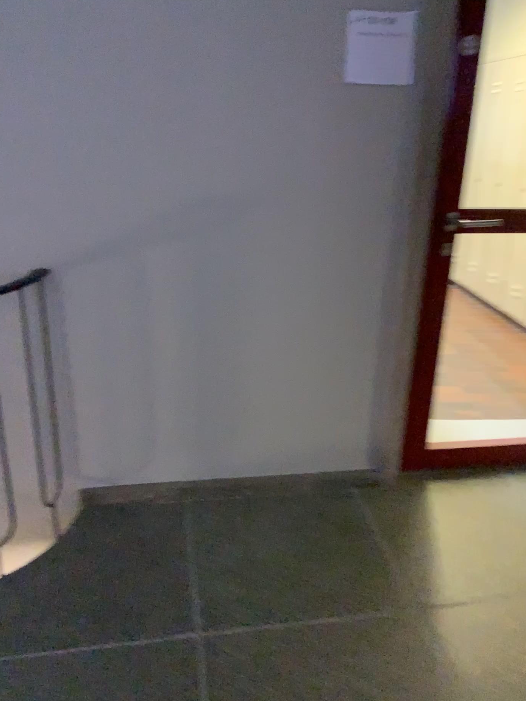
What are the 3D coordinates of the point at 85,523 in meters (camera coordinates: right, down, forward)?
(-0.64, 0.62, 2.19)

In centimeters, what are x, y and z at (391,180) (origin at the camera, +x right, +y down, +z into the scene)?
(44, -58, 209)

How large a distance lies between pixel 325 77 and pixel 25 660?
6.30 feet

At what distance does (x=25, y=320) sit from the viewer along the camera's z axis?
2.05 meters

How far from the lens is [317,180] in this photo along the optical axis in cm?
204

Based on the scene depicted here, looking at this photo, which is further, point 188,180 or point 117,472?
point 117,472

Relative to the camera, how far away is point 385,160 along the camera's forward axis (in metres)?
2.06

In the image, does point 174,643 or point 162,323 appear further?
point 162,323

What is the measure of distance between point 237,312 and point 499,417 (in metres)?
1.66

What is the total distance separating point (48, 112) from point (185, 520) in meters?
1.44

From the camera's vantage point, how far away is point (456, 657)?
5.52ft

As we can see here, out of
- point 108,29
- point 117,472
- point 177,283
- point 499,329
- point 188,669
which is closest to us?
point 188,669

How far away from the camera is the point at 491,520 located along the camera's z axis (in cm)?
228

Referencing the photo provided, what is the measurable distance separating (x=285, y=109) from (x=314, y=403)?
107 centimetres

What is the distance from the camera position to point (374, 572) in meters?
2.00

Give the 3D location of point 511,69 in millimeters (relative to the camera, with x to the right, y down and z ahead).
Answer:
(1733, -1961, 4214)

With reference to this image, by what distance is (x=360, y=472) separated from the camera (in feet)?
8.13

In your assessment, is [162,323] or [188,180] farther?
[162,323]

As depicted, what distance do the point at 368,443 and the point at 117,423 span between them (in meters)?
0.99

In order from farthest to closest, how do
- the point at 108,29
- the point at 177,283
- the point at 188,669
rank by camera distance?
the point at 177,283 → the point at 108,29 → the point at 188,669

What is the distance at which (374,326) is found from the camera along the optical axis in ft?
7.47

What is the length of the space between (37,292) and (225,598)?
1160mm

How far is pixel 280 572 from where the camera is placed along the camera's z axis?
1982 mm
